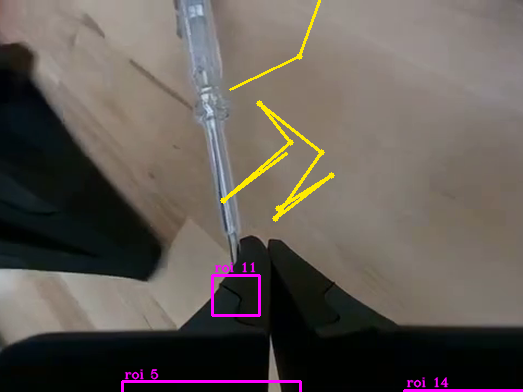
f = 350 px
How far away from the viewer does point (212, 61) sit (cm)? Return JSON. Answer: {"answer_cm": 14}
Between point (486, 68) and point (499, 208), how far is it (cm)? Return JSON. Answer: {"answer_cm": 4}
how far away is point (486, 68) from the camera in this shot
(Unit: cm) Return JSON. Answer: {"answer_cm": 10}
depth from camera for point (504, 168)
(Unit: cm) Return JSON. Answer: {"answer_cm": 10}
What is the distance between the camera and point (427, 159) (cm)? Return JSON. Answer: {"answer_cm": 11}
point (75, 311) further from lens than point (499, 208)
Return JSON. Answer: {"answer": true}
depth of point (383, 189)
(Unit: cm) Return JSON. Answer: {"answer_cm": 11}
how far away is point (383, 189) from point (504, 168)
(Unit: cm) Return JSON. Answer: {"answer_cm": 3}
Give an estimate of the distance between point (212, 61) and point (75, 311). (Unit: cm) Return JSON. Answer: {"answer_cm": 15}
